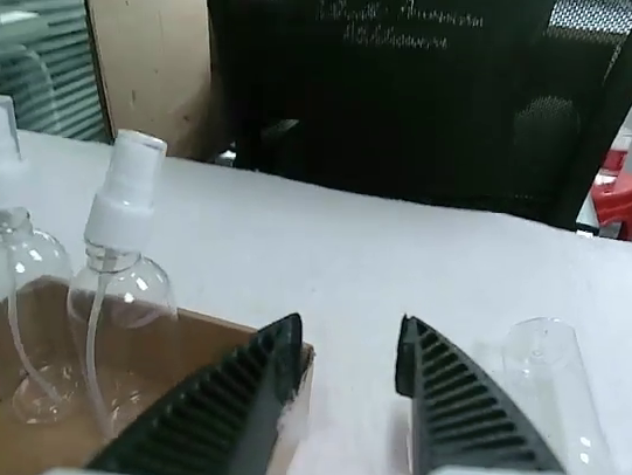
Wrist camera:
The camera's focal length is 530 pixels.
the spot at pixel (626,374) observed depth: 31.0 centimetres
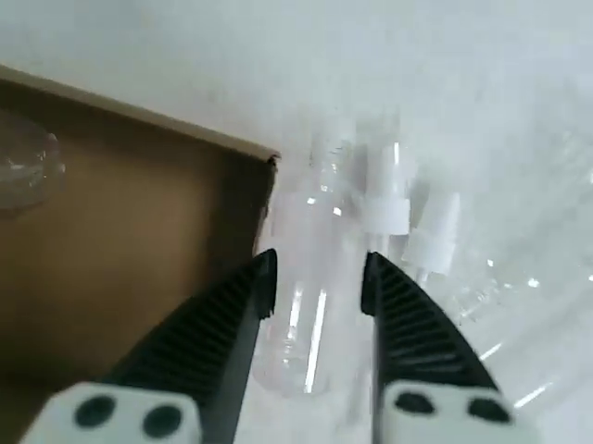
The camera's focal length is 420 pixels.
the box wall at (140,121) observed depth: 19.7 centimetres
